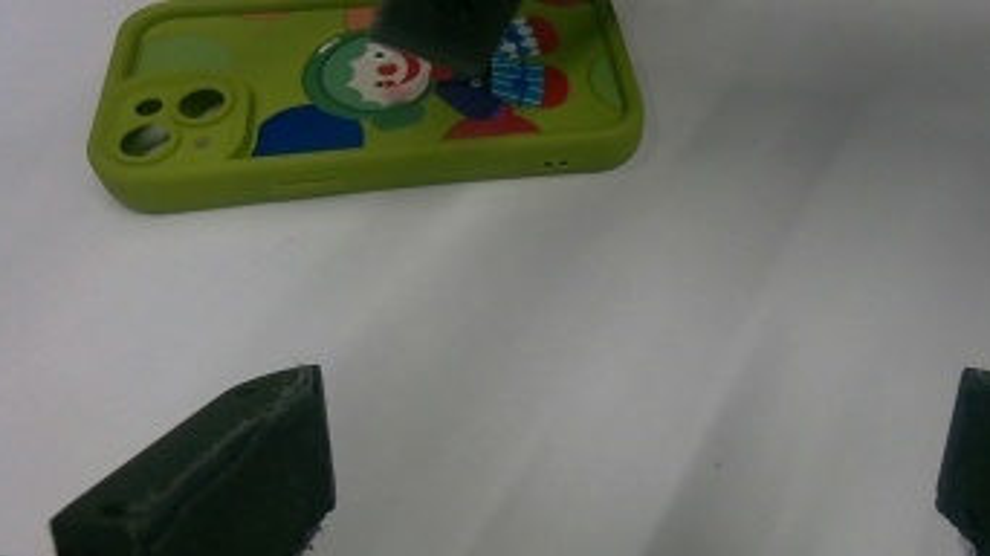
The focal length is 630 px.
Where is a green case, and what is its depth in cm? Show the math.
Location: (261, 108)
Edge pixels: (99, 105), (641, 105)
Size in the image = 641 - 99 = 542 px
Real size ≈ 15.0 cm
Distance from the camera = focal length · real size / size in the image = 630 · 15.0 / 542 = 17.4 cm
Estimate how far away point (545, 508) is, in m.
0.14
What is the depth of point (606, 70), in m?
0.19
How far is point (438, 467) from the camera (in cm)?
14.2
